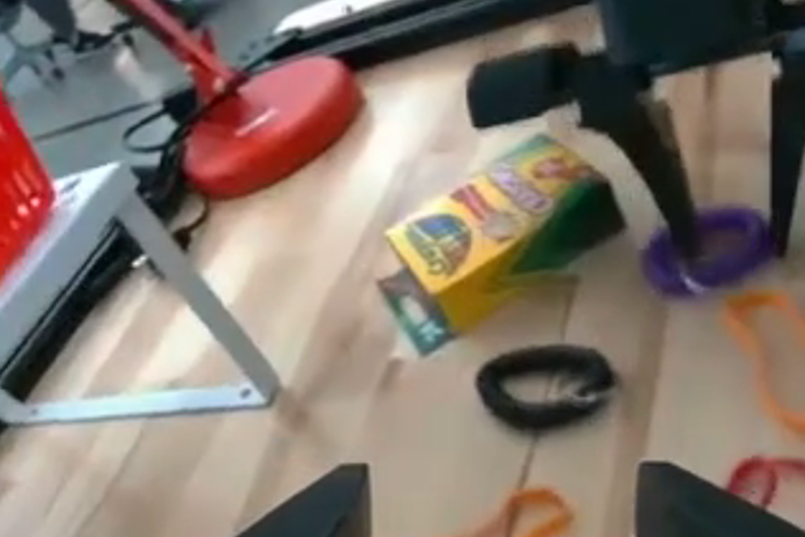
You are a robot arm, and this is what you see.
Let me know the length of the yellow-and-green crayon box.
0.122 m

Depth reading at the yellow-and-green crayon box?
0.379 m

